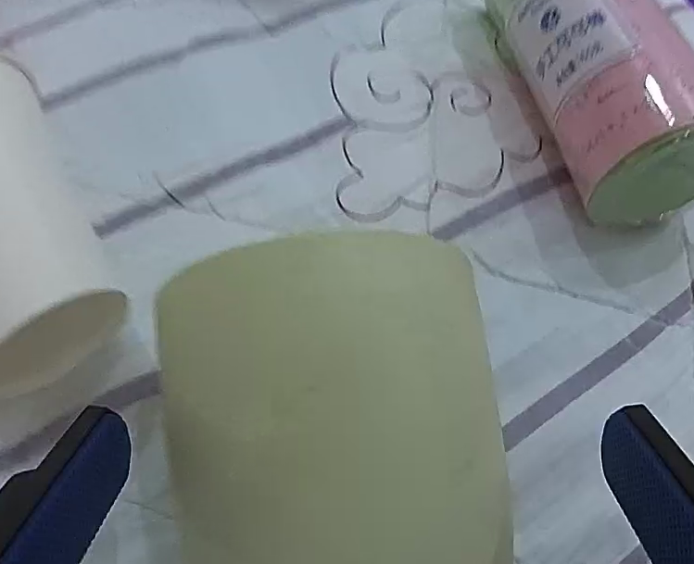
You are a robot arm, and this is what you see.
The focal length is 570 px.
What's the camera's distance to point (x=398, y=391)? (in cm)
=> The camera sees point (x=398, y=391) at a depth of 9.6 centimeters.
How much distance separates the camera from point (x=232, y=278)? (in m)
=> Measured from the camera, point (x=232, y=278) is 0.103 meters away.
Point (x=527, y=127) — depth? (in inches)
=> The depth of point (x=527, y=127) is 8.6 inches.
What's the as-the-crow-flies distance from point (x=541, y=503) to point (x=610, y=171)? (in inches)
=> The actual distance between point (x=541, y=503) and point (x=610, y=171) is close to 4.1 inches.
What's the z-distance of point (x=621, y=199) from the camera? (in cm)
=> In this image, the depth of point (x=621, y=199) is roughly 17.8 centimeters.
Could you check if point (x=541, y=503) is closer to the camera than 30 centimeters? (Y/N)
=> Y.
